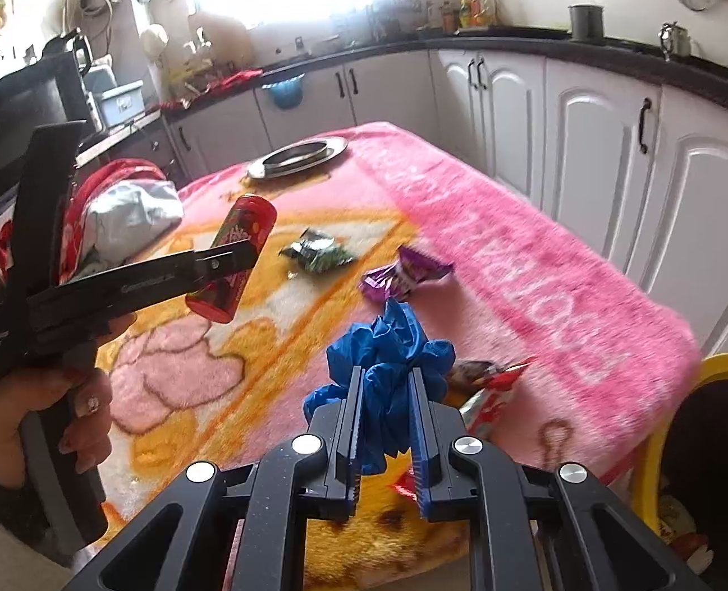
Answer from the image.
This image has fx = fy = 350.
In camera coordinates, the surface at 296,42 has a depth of 158.4 centimeters.
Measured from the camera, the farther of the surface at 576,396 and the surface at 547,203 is the surface at 547,203.
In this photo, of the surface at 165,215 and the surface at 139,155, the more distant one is the surface at 139,155.
